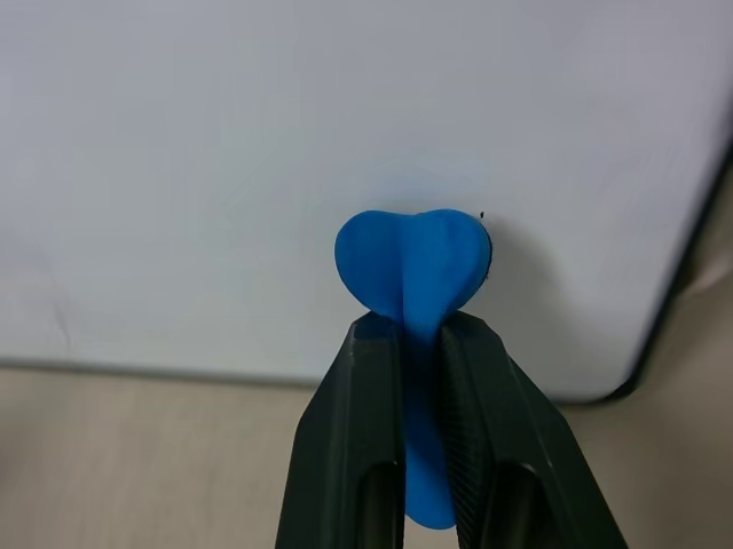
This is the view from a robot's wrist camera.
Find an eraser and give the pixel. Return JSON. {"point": [411, 269]}
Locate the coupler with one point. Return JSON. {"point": null}
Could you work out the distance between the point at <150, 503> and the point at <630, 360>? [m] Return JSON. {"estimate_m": 0.168}
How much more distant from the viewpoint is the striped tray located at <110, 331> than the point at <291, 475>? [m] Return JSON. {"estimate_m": null}
